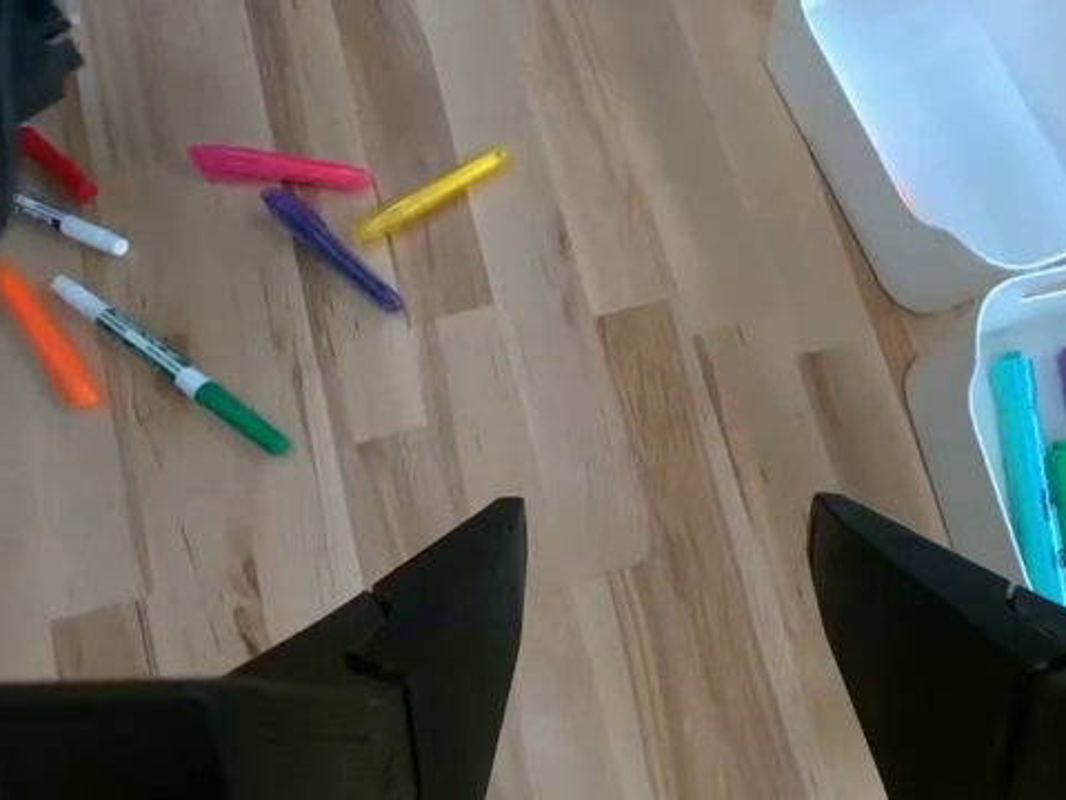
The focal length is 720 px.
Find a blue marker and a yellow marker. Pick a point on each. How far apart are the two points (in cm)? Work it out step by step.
Blue marker: at (1011, 370), depth ~ 33.7 cm
Yellow marker: at (400, 212), depth ~ 34.9 cm
Offset in the image plane ~ 30.0 cm
Depth offset = 34.9 - 33.7 = 1.2 cm
Straight-line distance = sqrt(offset in the image plane**2 + depth offset**2) = sqrt(30.0**2 + 1.2**2) = 30.0 cm
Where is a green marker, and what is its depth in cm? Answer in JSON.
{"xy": [192, 381], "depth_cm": 32.6}
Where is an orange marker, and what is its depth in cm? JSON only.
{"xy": [49, 343], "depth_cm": 32.6}
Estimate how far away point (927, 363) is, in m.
0.332
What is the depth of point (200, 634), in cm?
31.1
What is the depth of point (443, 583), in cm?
7.6
